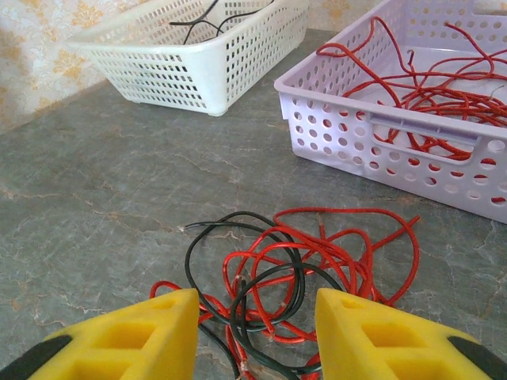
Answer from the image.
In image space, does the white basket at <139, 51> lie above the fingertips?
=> yes
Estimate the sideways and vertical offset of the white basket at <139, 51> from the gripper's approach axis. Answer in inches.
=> 5.1 in to the left, 2.3 in up
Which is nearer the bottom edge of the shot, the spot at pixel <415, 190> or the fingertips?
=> the fingertips
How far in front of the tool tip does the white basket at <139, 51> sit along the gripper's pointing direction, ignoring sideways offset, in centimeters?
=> 30.1 cm
